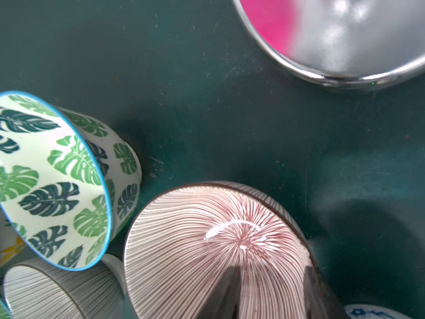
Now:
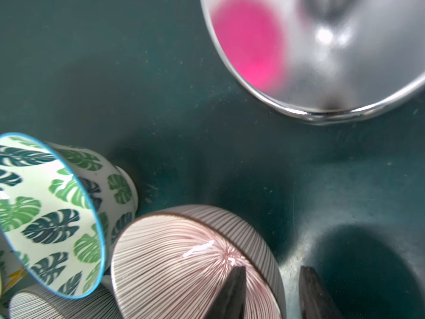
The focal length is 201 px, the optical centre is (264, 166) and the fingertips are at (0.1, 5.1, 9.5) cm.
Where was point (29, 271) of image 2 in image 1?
[27, 243]
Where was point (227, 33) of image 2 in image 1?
out of view
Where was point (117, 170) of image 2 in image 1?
[122, 140]
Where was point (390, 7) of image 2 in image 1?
out of view
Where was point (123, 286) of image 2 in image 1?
[135, 263]
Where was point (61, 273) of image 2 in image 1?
[60, 246]
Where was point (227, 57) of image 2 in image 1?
[246, 15]
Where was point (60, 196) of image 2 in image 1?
[59, 168]
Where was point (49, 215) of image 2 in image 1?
[48, 187]
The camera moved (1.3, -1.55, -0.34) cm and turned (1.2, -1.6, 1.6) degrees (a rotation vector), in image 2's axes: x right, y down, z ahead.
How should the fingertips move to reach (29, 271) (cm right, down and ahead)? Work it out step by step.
In image 1: (27, 243)
Lens distortion: small, but non-square pixels can throw off triangulation
Estimated depth ≈ 16.6 cm
Right of the camera ≈ -19.5 cm
Down from the camera ≈ 8.1 cm
From the fingertips = (right, down, depth) − fingertips = (-19.5, 8.1, 16.6) − (0.1, 5.1, 9.5) = (-19.6, 3.0, 7.1) cm
Between the fingers? no
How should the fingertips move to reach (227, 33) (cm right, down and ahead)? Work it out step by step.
In image 1: out of view, so can't triangulate
Estimated depth ≈ 11.4 cm
Right of the camera ≈ -2.1 cm
Down from the camera ≈ -7.0 cm
From the fingertips = (right, down, depth) − fingertips = (-2.1, -7.0, 11.4) − (0.1, 5.1, 9.5) = (-2.2, -12.1, 1.9) cm
Between the fingers? no
